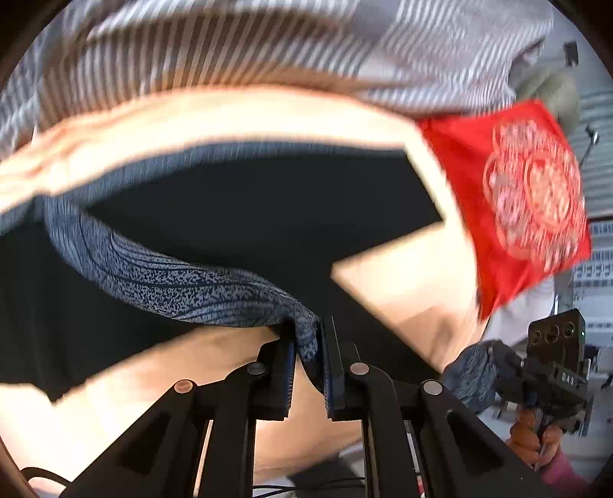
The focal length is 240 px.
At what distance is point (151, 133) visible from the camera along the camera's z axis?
0.543ft

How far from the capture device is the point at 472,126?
31.0 centimetres

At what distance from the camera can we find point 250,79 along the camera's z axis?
208 millimetres

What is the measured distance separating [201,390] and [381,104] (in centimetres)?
39.7

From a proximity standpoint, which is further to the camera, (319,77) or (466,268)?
(466,268)

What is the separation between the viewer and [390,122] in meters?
0.32

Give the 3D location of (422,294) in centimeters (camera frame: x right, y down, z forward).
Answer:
(14.8, 4.5, 28.1)

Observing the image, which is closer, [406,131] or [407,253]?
[407,253]

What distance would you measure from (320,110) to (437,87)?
0.684ft

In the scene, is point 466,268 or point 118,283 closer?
point 118,283

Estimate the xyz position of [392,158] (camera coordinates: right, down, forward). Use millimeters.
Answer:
(119, -144, 299)

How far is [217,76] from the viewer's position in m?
0.19

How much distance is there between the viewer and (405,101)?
11.52 inches

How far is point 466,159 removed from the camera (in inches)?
13.13

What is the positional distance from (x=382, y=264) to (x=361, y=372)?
0.20 meters

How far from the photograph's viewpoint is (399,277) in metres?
0.27

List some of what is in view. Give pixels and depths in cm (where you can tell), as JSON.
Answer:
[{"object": "speckled blue-grey waistband", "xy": [164, 279]}, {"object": "peach sheet", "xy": [230, 115], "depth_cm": 20.3}, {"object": "grey striped duvet", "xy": [268, 45]}, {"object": "red embroidered cushion", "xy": [517, 202]}]

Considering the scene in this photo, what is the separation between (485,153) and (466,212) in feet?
0.40
